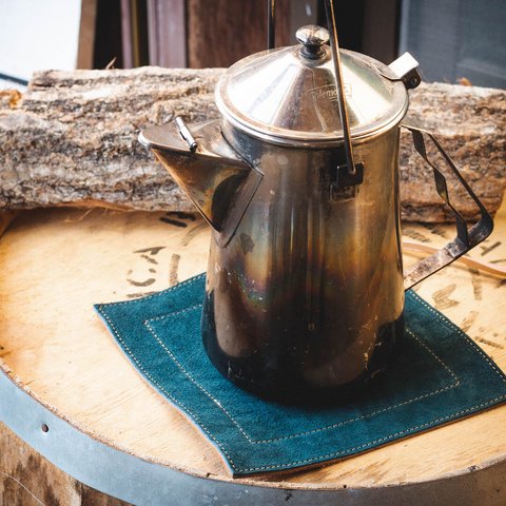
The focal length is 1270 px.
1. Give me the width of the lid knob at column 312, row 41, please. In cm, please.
2.5 cm
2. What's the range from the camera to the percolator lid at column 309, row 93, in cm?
90.6 cm
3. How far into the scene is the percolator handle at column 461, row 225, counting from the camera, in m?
1.039 m
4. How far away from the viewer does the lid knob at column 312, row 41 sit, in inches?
36.0 in
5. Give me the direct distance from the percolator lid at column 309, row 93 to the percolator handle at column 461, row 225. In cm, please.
20.7 cm
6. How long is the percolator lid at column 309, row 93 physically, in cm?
13.7 cm
